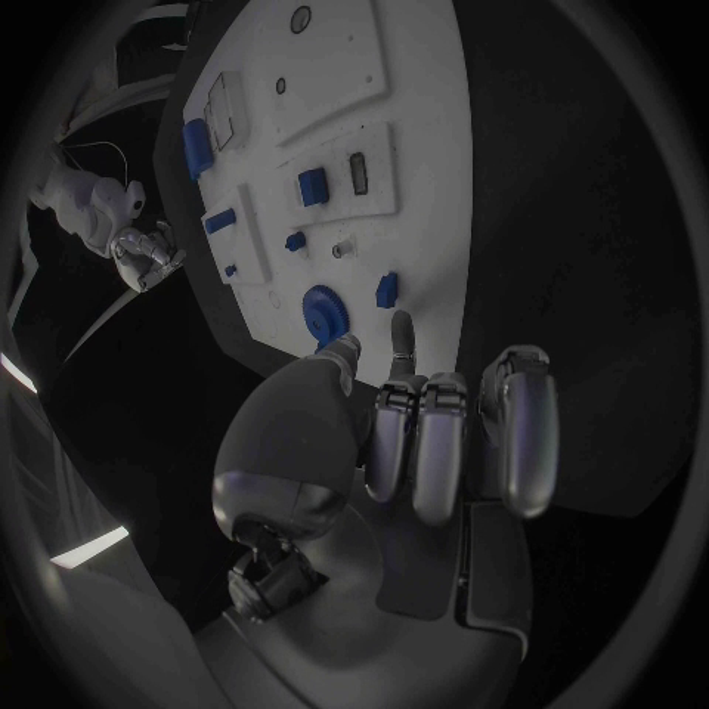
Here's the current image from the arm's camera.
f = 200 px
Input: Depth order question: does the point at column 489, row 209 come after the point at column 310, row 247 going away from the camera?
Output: nope
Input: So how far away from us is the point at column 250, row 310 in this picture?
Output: 12.6 inches
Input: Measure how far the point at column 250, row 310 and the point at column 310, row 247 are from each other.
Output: 7.8 inches
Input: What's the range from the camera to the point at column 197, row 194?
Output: 9.3 inches
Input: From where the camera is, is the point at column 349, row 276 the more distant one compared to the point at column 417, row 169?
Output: yep
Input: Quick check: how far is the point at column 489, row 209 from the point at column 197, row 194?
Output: 16.1 inches
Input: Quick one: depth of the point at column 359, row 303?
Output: 7.3 inches
